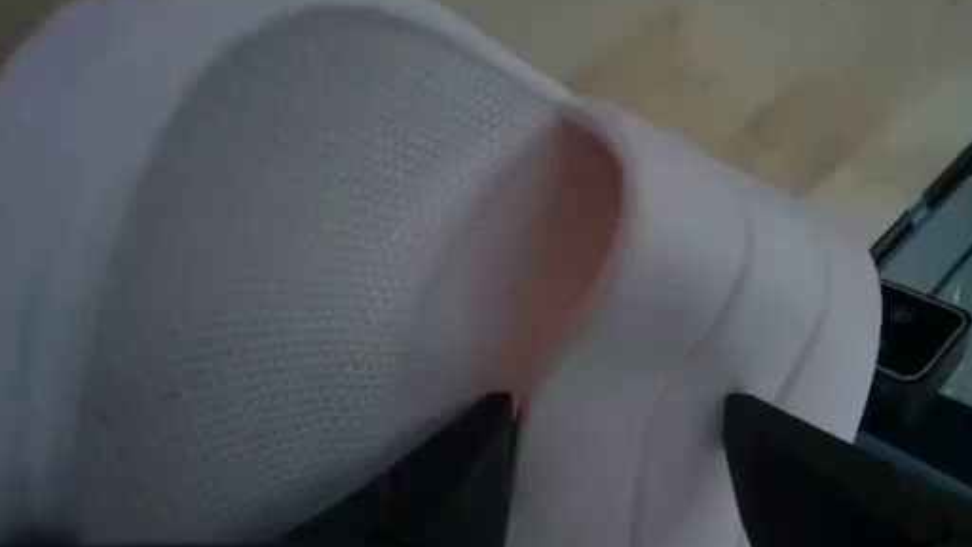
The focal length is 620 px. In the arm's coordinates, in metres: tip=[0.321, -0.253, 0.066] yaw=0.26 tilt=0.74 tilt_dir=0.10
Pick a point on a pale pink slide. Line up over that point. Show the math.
Pale pink slide: at (316, 230)
Spot straight below the gripper: (612, 423)
Gap right in the image: about -0.038 m
Gap up in the image: about 0.038 m
Image right, in the arm's axes = (cos(yaw), sin(yaw)) = (cos(0.26), sin(0.26)) = (0.966, 0.257)
Image up, in the arm's axes = (-sin(yaw), cos(yaw)) = (-0.257, 0.966)
Move = gap right * image right + gap up * image up = -0.038 * (0.966, 0.257) + 0.038 * (-0.257, 0.966) = (-0.046, 0.027) m
New position = tip + move = (0.321, -0.253) + (-0.046, 0.027) = (0.275, -0.226) m
Length of the move = sqrt((-0.046)^2 + 0.027^2) = 0.053 m
Lined up before the move (within 0.02 m)? 0.053 >= 0.02, so no
